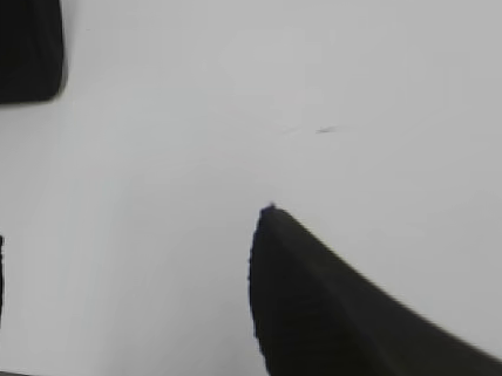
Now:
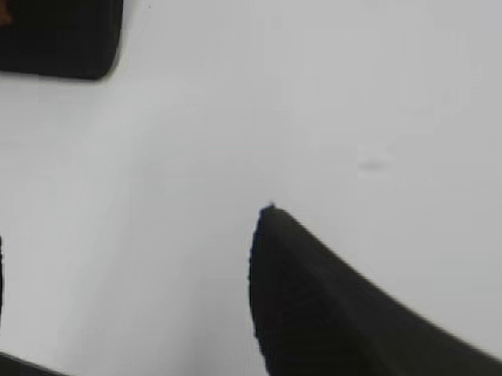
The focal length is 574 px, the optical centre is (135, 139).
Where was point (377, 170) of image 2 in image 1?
[328, 136]
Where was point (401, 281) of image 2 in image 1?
[370, 236]
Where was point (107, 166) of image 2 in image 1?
[70, 179]
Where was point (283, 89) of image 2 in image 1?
[227, 78]
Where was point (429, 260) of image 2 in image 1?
[393, 211]
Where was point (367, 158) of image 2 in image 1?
[318, 127]
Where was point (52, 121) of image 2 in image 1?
[10, 145]
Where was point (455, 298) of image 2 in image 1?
[424, 242]
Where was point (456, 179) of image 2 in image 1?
[405, 132]
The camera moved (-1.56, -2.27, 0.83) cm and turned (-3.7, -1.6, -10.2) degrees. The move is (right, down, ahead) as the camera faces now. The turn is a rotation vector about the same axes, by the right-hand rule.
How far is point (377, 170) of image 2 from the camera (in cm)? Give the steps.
Match in image 1: (328, 136)
Lens distortion: small
Without the rotation = (328, 136) rotated by (3.7, 1.6, 10.2) degrees = (347, 135)
Parallax in y = 135 - 170 = -35 px
Pixels from centre = 135 - 139 = -4 px
Depth = (focal length * move down - pixels from centre * move ahead) / parallax = (574 * (-2.27) - (-4) * 0.83) / (-35) = (-1302.98 - (-3.32)) / (-35) = -1299.66 / (-35) = 37.1 cm
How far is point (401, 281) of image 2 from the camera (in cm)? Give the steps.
Match in image 1: (370, 236)
Lens distortion: small
Without the rotation = (370, 236) rotated by (3.7, 1.6, 10.2) degrees = (368, 241)
Parallax in y = 241 - 281 = -40 px
Pixels from centre = 241 - 139 = 102 px
Depth = (focal length * move down - pixels from centre * move ahead) / parallax = (574 * (-2.27) - 102 * 0.83) / (-40) = (-1302.98 - 84.66) / (-40) = -1387.64 / (-40) = 34.7 cm
